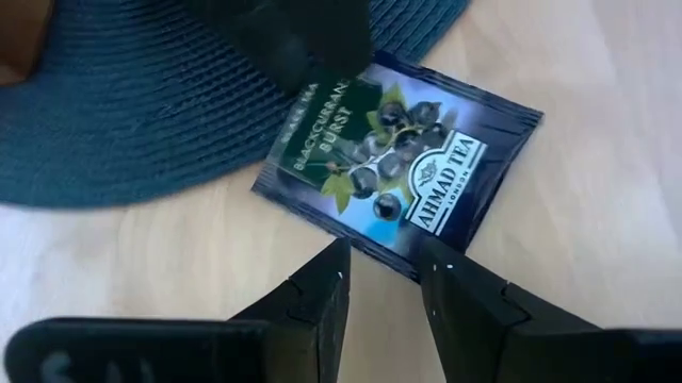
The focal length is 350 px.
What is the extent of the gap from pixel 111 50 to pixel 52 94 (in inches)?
1.32

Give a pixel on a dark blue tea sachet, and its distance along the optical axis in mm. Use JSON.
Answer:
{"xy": [394, 160], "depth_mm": 117}

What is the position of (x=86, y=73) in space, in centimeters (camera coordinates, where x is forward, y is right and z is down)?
(15.8, -12.0, -5.7)

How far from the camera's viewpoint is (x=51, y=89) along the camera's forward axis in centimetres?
15.9

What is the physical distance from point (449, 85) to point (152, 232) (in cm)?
12.3

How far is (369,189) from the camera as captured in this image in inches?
4.57

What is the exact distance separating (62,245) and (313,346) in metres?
0.128

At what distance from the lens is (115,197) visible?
136 mm

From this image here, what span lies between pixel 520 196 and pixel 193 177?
4.64 inches

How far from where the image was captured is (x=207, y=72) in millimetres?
147

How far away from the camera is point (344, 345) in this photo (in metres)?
0.107

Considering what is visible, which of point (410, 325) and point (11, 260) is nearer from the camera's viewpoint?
point (410, 325)

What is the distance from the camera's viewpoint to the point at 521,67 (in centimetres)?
12.5

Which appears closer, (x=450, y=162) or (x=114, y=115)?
(x=450, y=162)

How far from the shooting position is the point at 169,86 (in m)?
0.148

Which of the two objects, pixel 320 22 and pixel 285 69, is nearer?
pixel 320 22

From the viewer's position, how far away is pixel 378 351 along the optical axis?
105mm

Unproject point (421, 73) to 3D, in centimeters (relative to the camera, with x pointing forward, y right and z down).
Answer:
(12.6, 2.8, -4.5)
